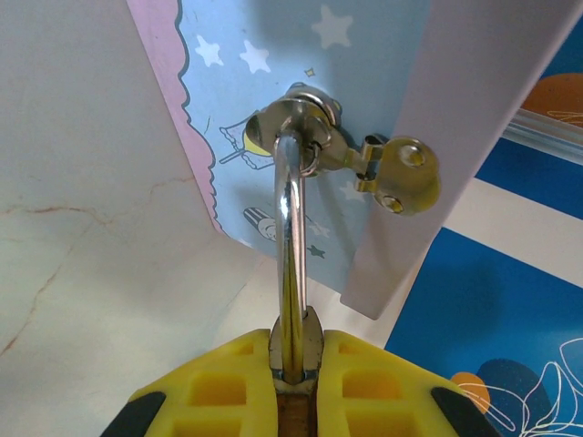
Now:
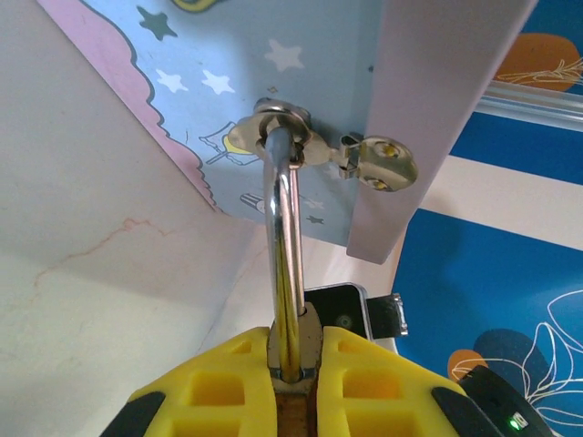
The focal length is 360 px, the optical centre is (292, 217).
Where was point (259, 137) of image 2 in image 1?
moved
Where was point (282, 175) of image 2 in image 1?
moved
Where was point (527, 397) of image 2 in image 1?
[524, 432]
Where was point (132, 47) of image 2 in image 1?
moved
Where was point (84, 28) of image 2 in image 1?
out of view
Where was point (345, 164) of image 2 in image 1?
moved
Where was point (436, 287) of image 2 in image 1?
[449, 307]
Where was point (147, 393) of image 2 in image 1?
on the gripper
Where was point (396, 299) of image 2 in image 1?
moved
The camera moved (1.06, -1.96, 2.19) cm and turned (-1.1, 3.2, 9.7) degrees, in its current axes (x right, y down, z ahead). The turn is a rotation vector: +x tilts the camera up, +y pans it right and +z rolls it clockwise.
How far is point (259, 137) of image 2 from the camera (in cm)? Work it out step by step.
In image 1: it moved, so can't triangulate
Estimated depth ≈ 7.9 cm
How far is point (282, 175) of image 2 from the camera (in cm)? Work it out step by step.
In image 1: it moved, so can't triangulate
Estimated depth ≈ 6.7 cm
